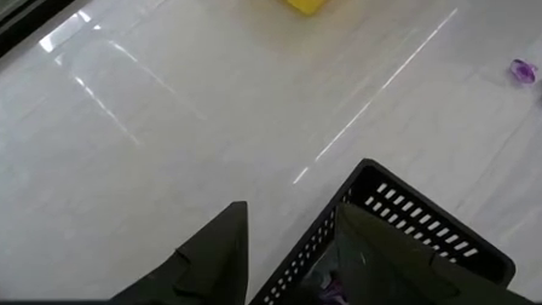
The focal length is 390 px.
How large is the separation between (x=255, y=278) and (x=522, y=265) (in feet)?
0.647

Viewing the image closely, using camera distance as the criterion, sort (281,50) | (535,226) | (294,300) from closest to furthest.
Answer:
(294,300) < (535,226) < (281,50)

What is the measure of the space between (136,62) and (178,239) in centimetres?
16.7

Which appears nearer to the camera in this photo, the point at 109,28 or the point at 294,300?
the point at 294,300

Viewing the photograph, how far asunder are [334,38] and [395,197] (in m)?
0.166

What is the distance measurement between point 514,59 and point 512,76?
0.058 ft

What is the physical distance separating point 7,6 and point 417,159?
392 mm

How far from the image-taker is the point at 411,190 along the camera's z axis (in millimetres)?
256

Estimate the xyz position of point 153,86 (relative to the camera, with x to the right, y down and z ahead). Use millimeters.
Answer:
(-105, -58, 344)

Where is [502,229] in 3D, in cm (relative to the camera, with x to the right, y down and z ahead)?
(17.6, 5.9, 30.3)

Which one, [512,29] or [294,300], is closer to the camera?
[294,300]

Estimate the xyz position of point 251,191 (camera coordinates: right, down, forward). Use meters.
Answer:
(-0.016, 0.031, 0.311)

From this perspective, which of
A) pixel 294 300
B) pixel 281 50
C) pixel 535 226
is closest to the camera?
pixel 294 300

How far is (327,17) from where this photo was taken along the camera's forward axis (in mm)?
370

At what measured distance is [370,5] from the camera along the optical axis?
37.6cm

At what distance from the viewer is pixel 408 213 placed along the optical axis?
0.891ft

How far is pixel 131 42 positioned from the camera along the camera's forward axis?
1.181ft

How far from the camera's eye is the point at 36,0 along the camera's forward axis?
1.179 ft

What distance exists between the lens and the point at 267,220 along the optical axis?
30.3cm

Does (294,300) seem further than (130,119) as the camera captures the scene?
No

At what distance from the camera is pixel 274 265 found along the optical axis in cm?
29.2

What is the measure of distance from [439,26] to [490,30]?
0.152 feet

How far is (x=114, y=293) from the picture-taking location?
0.930 feet
